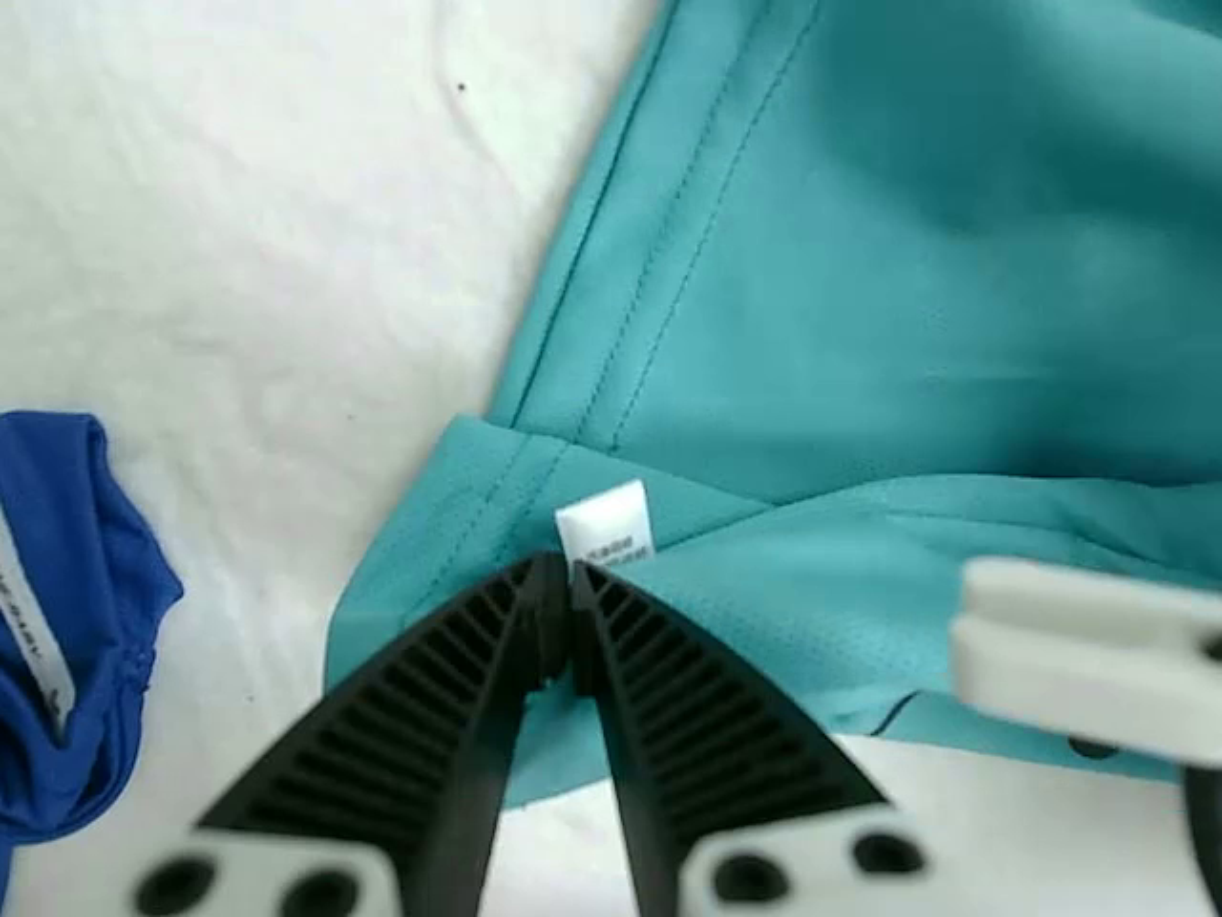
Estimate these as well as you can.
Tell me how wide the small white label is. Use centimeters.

Just about 1.7 centimeters.

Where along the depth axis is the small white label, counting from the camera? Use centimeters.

About 15.8 centimeters from the camera.

